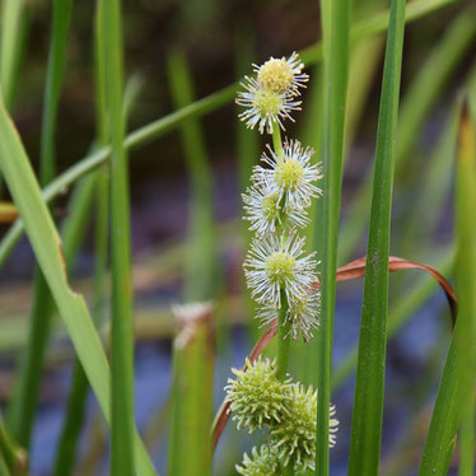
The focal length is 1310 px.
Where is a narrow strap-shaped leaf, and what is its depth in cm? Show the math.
Position in the image: (340, 275)
Edge pixels: (213, 425), (427, 265)
Size in pixels = √((427 - 213)² + (425 - 265)²) = 267 px
Real size ≈ 6.2 cm
Depth = focal length × real size / size in pixels = 1310 × 6.2 / 267 = 30.4 cm
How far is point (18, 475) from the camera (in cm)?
21.9
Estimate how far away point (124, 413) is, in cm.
25.6
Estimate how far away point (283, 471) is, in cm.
27.8
